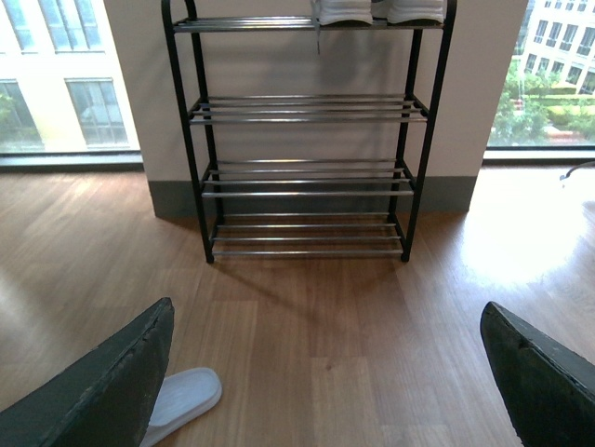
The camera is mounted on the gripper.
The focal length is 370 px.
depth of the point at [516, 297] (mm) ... 842
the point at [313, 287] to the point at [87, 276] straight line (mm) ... 562
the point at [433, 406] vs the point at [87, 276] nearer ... point at [433, 406]
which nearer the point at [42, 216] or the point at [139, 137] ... point at [139, 137]
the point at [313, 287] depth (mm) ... 881
